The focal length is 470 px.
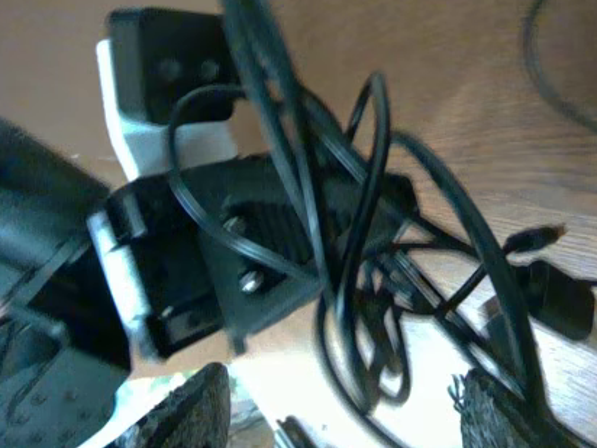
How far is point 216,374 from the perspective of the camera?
88 millimetres

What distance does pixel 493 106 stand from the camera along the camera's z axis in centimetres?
26.4

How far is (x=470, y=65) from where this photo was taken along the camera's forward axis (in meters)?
0.280

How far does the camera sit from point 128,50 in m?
0.184

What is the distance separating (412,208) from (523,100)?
13.3 centimetres

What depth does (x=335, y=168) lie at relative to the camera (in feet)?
0.499

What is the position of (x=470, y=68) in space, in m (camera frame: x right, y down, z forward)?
(0.107, -0.096, 0.280)

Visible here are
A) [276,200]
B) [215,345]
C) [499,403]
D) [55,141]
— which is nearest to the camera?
[499,403]

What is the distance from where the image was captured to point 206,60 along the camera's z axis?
0.657 ft

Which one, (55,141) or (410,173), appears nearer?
(410,173)

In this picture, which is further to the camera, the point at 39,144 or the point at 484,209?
the point at 484,209

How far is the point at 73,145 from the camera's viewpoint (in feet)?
2.675

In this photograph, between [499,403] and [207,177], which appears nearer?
[499,403]

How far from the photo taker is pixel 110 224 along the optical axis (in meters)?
0.178

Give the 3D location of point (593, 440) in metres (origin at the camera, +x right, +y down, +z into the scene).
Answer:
(0.143, 0.105, 0.214)

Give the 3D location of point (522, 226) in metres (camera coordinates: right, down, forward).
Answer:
(0.125, 0.002, 0.249)

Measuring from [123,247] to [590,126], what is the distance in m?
0.209

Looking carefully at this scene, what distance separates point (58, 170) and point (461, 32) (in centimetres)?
24.3

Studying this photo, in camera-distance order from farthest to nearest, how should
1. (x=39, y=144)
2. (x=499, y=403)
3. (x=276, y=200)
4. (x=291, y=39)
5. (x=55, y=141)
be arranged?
1. (x=55, y=141)
2. (x=291, y=39)
3. (x=39, y=144)
4. (x=276, y=200)
5. (x=499, y=403)

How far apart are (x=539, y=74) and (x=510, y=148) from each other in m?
0.042

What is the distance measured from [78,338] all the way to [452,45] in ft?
0.902

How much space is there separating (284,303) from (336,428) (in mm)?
375

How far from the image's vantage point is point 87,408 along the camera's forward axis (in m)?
0.256
